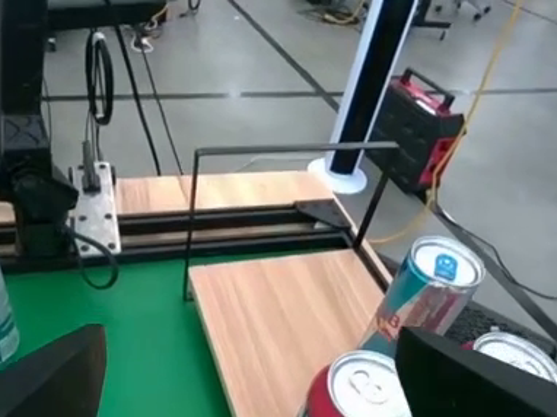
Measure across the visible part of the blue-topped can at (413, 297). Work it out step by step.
True span ≈ 5.0 cm
Edges: (391, 285), (454, 319)
Span in the image = sqrt((454 - 391)^2 + (319 - 285)^2) = 72 px
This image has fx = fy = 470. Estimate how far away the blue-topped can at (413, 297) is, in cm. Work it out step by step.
Distance from the camera = focal length * true span / span in the image = 470 * 5.0 / 72 = 32.6 cm
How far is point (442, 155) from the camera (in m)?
2.14
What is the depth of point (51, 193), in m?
0.45
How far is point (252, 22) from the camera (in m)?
4.11
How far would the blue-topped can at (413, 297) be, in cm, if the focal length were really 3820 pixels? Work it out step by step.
Distance from the camera = focal length * true span / span in the image = 3820 * 5.0 / 72 = 265.3 cm
